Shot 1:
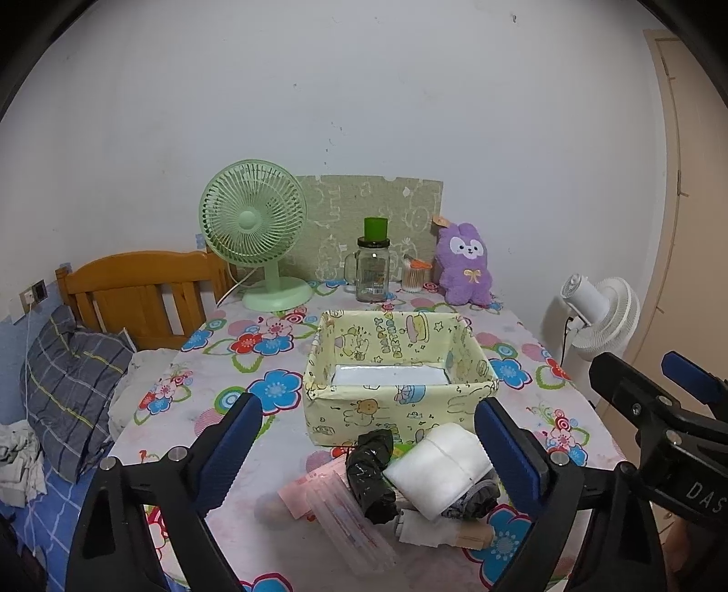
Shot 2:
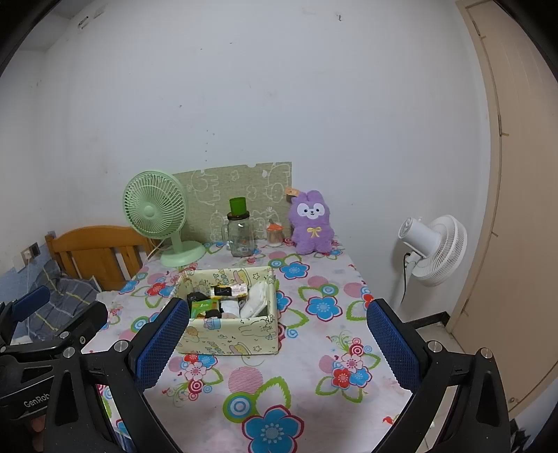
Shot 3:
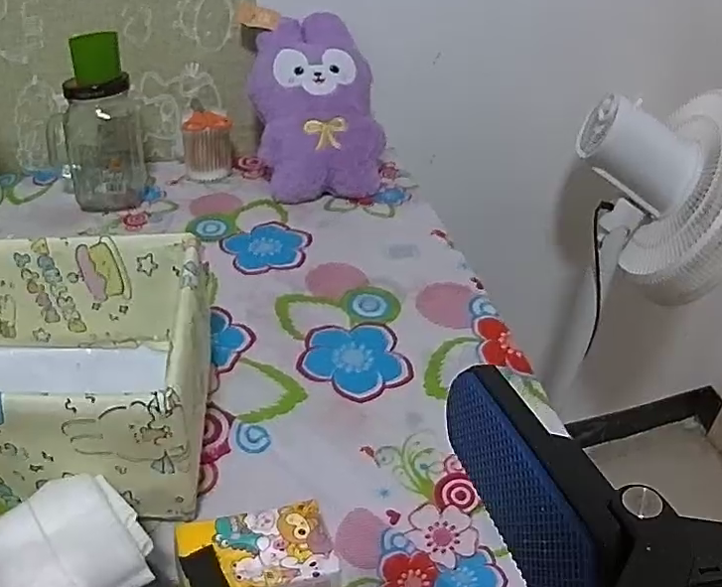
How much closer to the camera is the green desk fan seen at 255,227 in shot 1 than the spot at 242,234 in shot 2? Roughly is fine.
8 inches
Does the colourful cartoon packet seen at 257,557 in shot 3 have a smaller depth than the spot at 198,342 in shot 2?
yes
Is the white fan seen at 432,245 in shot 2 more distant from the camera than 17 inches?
yes
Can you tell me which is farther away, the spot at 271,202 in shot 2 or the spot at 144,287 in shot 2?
the spot at 271,202 in shot 2
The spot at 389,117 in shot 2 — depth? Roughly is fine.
25 inches
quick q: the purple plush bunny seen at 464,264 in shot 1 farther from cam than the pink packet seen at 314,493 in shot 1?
yes
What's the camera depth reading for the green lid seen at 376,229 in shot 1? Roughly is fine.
23 inches
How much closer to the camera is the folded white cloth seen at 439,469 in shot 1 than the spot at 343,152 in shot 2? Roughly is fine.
19 inches
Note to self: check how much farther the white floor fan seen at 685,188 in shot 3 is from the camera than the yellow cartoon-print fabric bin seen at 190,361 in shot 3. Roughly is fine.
16 inches
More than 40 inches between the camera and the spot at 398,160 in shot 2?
no
